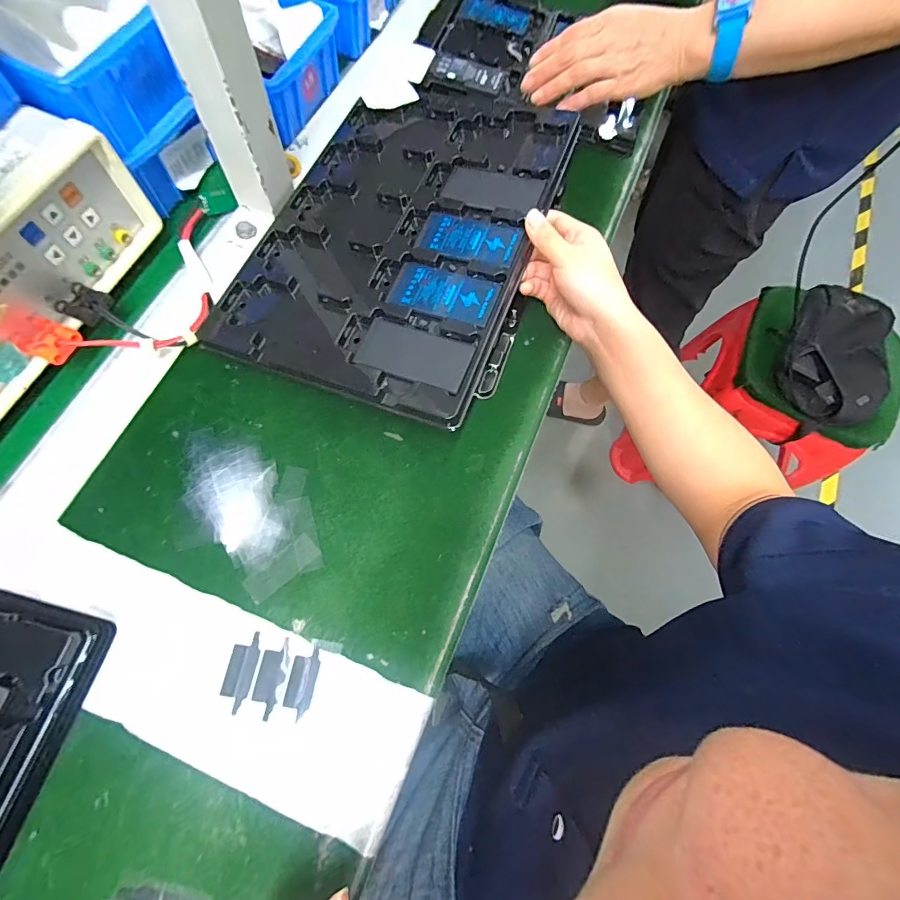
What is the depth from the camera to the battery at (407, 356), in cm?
33.6
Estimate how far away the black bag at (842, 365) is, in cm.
74.5
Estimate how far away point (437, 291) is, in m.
0.350
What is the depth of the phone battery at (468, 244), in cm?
37.2
